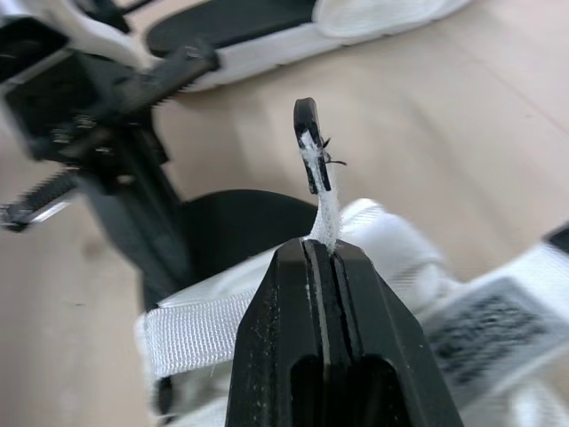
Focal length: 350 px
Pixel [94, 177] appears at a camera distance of 5.1 inches.
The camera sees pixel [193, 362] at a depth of 3.6 inches.
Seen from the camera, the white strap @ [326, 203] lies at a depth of 3.2 inches.
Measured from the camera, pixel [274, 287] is 2.7 inches away.
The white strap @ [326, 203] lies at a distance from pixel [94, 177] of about 3.8 inches.
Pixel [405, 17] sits 10.0 inches from the camera.
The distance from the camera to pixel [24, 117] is 4.7 inches.
